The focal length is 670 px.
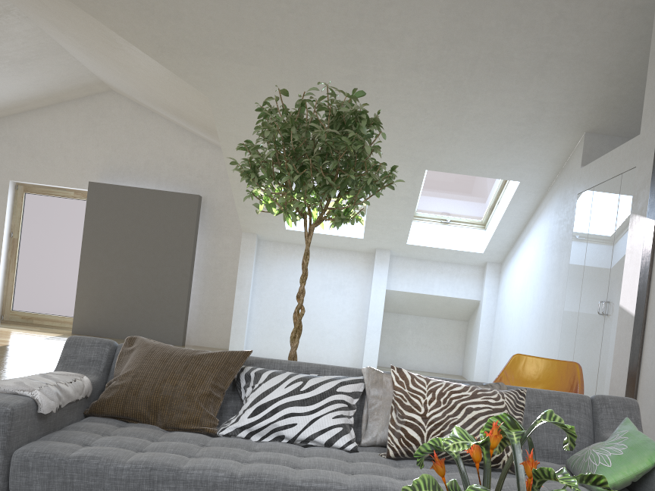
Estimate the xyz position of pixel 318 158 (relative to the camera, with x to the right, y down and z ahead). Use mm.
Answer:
(-36, -385, 3078)

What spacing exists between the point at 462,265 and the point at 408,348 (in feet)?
5.39

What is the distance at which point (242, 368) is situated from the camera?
2858 millimetres

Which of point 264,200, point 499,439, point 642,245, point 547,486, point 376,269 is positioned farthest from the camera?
point 376,269

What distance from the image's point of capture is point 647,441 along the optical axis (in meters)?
2.27

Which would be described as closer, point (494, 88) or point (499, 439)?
point (499, 439)

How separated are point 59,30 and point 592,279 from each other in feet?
20.2

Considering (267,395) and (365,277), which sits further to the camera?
(365,277)

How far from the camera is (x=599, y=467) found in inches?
89.8

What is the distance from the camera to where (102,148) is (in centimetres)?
1063

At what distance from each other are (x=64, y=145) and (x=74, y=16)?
452 cm

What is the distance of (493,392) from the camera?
8.39 ft

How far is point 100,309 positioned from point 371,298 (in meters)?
4.02

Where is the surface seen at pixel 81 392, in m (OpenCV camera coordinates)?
(-0.93, 0.56, 2.60)

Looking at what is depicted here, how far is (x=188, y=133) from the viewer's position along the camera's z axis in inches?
417

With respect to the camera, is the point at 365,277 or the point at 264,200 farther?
the point at 365,277

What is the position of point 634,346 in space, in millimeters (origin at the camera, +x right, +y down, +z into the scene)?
(2004, 655, 4217)

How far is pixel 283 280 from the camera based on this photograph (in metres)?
9.51

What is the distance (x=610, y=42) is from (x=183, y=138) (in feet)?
22.4

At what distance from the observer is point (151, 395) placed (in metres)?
2.63

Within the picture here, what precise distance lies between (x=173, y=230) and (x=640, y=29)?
6.96 meters

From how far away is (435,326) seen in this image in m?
10.2

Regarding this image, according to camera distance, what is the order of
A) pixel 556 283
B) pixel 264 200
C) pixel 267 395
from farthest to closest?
pixel 556 283
pixel 264 200
pixel 267 395
